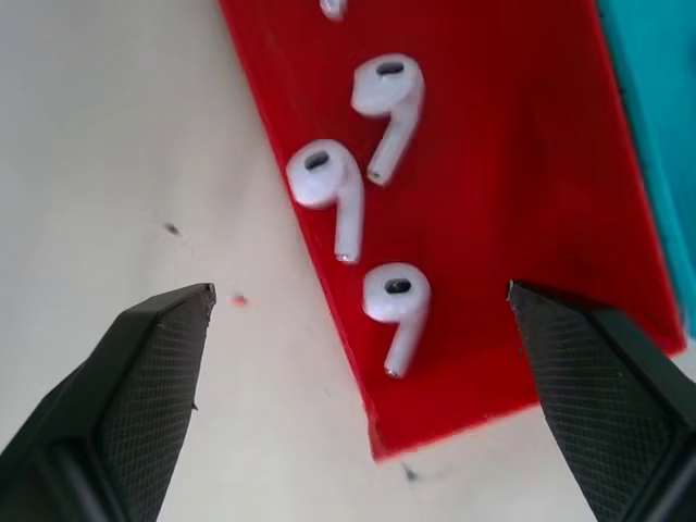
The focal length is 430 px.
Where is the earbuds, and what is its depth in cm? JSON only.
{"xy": [394, 310], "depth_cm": 12.3}
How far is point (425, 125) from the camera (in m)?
0.139
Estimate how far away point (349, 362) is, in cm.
14.0
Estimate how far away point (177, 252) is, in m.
0.148
